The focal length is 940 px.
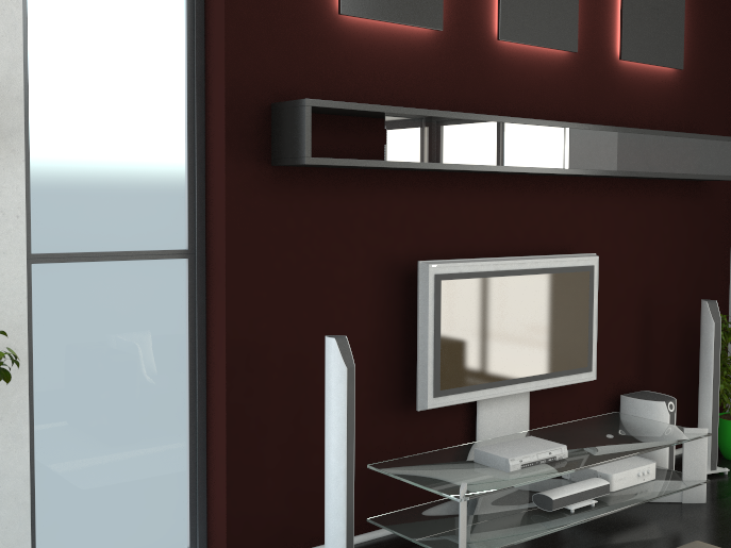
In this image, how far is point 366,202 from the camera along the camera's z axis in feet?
16.3

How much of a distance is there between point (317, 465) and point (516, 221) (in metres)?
1.89

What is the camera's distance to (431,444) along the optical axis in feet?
17.5

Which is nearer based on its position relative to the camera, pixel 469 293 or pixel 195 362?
pixel 195 362

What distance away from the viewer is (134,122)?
442 centimetres

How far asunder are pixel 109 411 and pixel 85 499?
41 centimetres

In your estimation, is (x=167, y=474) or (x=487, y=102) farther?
(x=487, y=102)

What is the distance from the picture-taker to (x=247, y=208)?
4.55 metres

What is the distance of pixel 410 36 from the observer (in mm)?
5062

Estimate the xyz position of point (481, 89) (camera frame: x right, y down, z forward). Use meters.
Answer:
(0.67, -1.06, 5.39)

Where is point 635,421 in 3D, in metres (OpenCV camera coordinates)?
(1.72, 0.94, 5.91)

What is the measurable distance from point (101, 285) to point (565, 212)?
2910 millimetres

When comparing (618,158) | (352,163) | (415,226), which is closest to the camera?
(352,163)

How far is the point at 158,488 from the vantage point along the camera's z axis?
4621mm

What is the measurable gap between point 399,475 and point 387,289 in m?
0.98

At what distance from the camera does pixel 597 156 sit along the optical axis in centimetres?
557

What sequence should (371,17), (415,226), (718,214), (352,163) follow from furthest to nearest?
(718,214) → (415,226) → (371,17) → (352,163)

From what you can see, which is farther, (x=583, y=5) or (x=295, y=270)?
(x=583, y=5)

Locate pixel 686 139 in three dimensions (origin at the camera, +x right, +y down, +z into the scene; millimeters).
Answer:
(2120, -885, 6089)

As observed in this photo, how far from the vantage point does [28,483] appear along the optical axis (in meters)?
4.04

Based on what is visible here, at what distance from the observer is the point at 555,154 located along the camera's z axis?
17.6ft

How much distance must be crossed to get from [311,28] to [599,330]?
9.25 feet

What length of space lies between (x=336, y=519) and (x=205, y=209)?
5.32 ft
